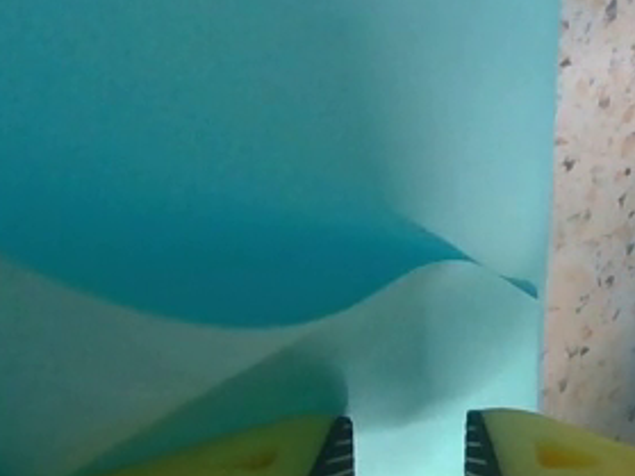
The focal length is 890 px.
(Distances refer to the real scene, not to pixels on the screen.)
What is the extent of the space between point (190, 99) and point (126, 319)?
0.019 metres

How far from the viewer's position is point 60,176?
0.065 m

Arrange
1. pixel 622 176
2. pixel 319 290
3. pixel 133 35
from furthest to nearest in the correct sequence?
pixel 622 176, pixel 319 290, pixel 133 35

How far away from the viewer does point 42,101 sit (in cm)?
6.1

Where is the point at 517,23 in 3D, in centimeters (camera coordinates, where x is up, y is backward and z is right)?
(2.1, -8.5, 2.0)

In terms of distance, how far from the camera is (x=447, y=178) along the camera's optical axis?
88 mm

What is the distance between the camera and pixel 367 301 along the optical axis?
0.088m

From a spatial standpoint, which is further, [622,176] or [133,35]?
[622,176]

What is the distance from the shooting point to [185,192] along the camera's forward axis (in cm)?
7.1

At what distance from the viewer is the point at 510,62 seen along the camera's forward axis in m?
0.087

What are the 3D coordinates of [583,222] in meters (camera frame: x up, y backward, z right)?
(0.002, -0.108, 0.033)

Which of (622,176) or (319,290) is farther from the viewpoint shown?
(622,176)

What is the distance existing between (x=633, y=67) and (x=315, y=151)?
0.149 feet

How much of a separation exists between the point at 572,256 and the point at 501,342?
0.015 m

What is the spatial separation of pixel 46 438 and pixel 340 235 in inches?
1.16

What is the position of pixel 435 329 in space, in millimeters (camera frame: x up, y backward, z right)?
(-10, -96, 13)

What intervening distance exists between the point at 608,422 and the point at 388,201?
70mm

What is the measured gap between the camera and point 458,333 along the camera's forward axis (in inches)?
3.90

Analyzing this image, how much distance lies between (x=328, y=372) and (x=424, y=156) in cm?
2.3

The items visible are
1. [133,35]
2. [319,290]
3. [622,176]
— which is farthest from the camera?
[622,176]

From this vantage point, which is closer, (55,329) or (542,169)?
(55,329)

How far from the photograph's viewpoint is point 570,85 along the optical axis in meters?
0.094

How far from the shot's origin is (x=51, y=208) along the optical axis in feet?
0.215
